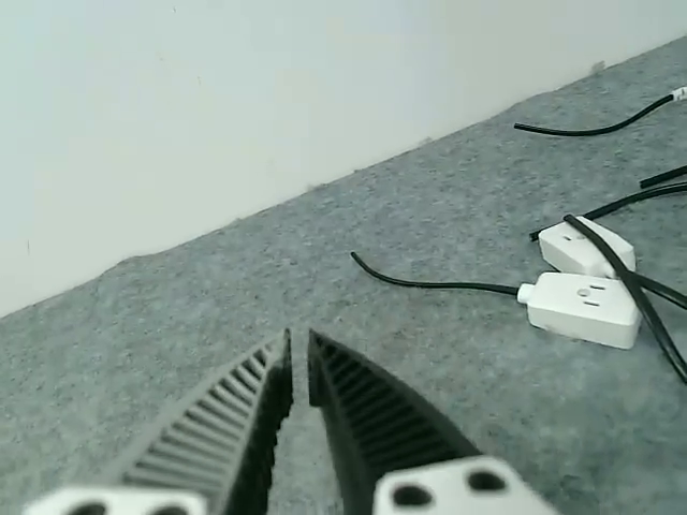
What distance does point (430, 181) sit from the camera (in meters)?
0.417

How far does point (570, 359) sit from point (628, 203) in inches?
5.52

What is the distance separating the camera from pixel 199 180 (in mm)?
433

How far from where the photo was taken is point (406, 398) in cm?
9.7

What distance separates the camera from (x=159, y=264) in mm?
432

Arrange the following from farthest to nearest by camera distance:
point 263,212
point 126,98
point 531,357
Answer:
point 263,212, point 126,98, point 531,357

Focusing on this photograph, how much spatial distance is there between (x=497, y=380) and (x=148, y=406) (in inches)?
8.04

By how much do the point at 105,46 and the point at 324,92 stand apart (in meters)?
0.175

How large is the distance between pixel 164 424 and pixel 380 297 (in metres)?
0.234

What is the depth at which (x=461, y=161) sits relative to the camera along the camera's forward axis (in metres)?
0.431

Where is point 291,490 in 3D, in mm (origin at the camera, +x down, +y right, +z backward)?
(108, -23, -226)

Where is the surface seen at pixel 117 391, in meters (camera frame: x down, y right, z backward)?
(0.086, -0.144, -0.314)

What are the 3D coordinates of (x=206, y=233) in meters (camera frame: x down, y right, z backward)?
(-0.023, -0.127, -0.457)

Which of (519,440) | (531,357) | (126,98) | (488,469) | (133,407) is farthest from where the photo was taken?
(126,98)

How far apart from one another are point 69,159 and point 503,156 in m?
0.361

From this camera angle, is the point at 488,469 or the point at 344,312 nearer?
the point at 488,469

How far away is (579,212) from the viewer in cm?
32.7

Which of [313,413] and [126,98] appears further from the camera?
[126,98]

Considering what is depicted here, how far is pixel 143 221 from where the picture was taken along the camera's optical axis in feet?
1.432

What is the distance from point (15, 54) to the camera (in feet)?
1.144

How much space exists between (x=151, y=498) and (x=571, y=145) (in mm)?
414

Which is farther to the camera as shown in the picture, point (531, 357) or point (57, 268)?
point (57, 268)

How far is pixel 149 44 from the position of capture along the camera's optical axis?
371 mm
